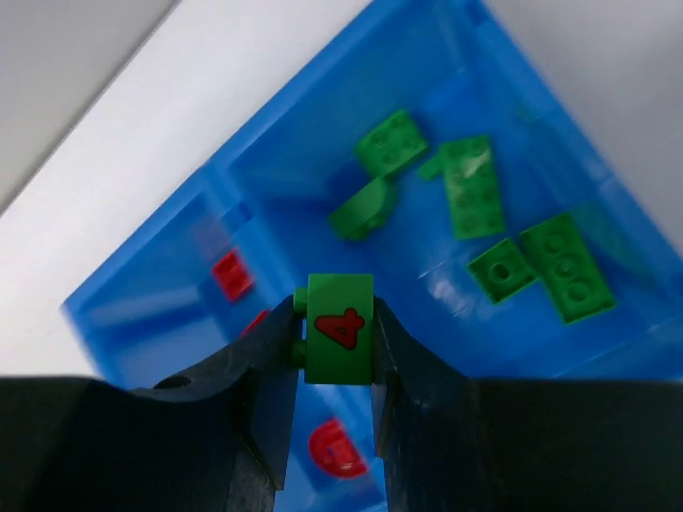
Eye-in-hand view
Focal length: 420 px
Is the 1.6 inches finger gap too small to fit the green brick at (x=553, y=245)? Write 1 for yes and 0 for no. 0
In this photo, with respect to the green curved lego at (x=368, y=208), does the green brick at (x=553, y=245) appear left or right? Right
With respect to the green curved lego at (x=368, y=208), is the blue bin at (x=153, y=312) on the right or the left as seen in the photo? Left
Can you confirm whether the green curved lego at (x=368, y=208) is narrower than 2 inches? Write 1 for yes and 0 for no. 1
In the camera image, is the blue bin at (x=153, y=312) up or down from the green curved lego at (x=368, y=208)? Down
